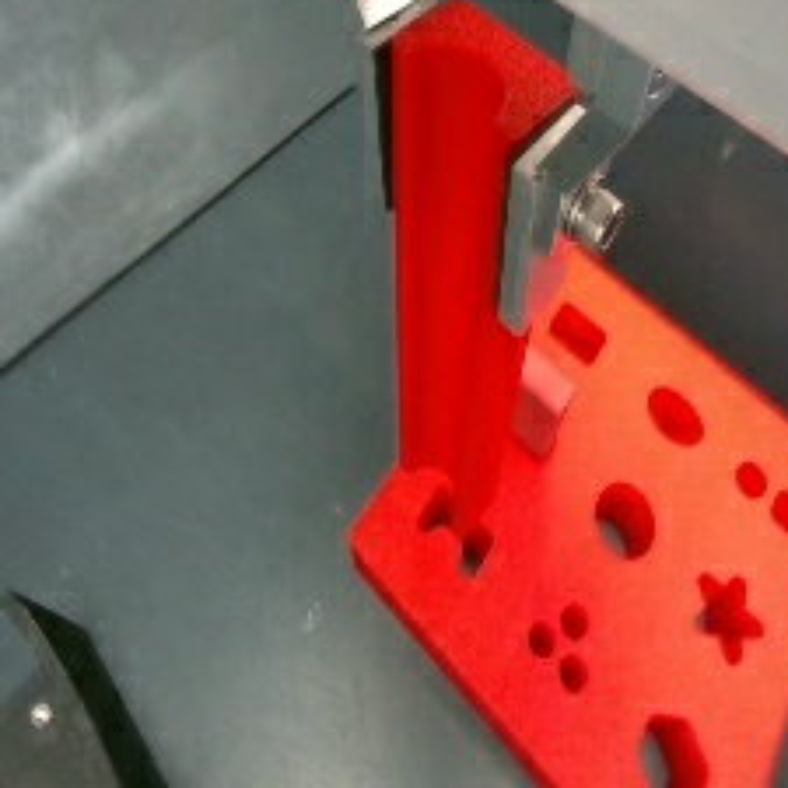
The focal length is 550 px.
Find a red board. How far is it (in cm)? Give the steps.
Location: (667, 569)
Edges: (496, 727), (765, 404)
Apparent size = sqrt((765 - 496)^2 + (727 - 404)^2) = 420 px
True size: about 23.6 cm
Depth = focal length * true size / apparent size = 550 * 23.6 / 420 = 30.9 cm
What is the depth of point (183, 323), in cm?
43.0
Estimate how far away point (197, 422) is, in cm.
39.7
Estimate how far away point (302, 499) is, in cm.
37.7
